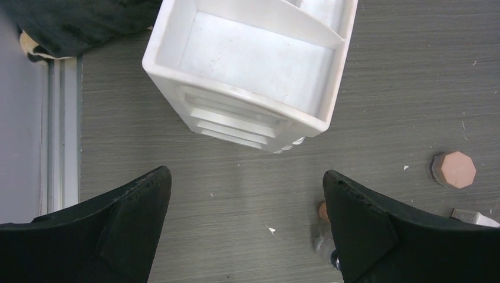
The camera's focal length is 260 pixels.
remaining end effector advance to the large white stacked-drawer box at column 243, row 61, in centimetres? Answer: around 15.3 centimeters
Is the large white stacked-drawer box at column 243, row 61 on the gripper's line, within 1 centimeter? Yes or no? Answer: no
